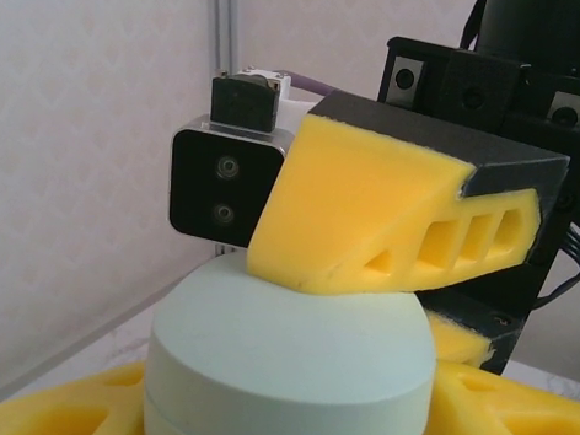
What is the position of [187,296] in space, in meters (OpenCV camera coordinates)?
(-0.014, 0.011, 0.067)

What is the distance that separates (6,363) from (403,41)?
636mm

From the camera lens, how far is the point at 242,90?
16.9cm

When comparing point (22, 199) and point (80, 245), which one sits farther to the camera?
point (80, 245)

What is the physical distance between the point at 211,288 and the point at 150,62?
67.4 cm

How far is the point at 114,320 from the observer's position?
2.352 ft

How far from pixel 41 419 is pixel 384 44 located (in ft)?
2.266

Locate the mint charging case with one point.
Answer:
[289,370]

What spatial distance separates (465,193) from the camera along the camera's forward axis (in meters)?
0.078

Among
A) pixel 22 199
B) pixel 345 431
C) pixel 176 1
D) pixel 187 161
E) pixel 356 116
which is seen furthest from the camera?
pixel 176 1

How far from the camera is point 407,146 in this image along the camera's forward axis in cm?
8.1

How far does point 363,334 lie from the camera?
0.065m

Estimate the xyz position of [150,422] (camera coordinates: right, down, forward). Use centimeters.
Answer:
(-1.8, 2.6, 6.0)

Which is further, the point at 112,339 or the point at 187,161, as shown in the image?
the point at 112,339

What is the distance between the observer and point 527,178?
88mm

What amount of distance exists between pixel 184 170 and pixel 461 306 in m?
0.101

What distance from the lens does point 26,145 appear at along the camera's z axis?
1.794 feet

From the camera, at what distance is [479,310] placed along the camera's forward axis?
0.133m
